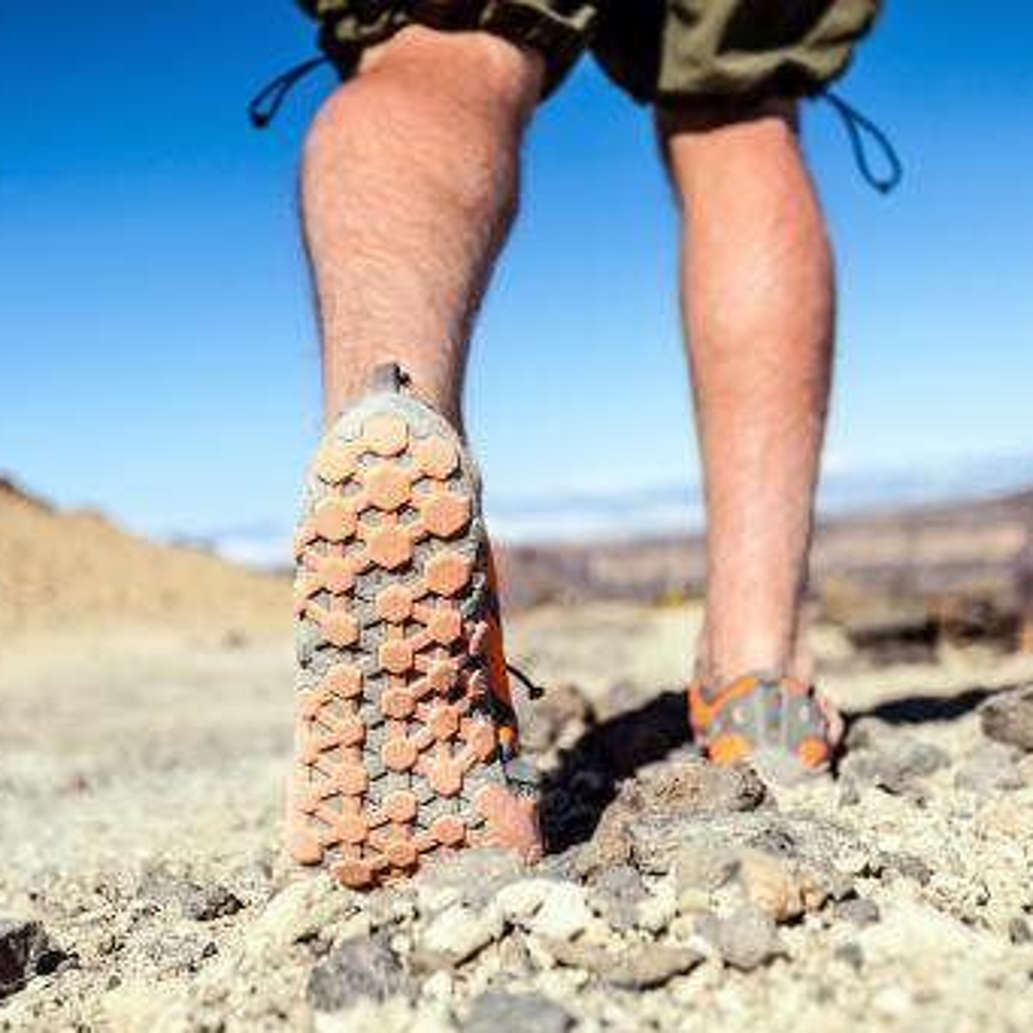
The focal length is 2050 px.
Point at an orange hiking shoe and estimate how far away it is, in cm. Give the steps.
Position in the image: (398, 655)
Endpoints: (386, 371), (410, 873)
Span in pixels = √((410 − 386)² + (873 − 371)²) = 503 px
Real span ≈ 26.6 cm
Distance from the camera = focal length × real span ÷ span in pixels = 2050 × 26.6 ÷ 503 = 108.4 cm
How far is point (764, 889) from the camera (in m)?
0.968
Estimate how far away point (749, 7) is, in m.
1.462
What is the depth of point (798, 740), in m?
1.352
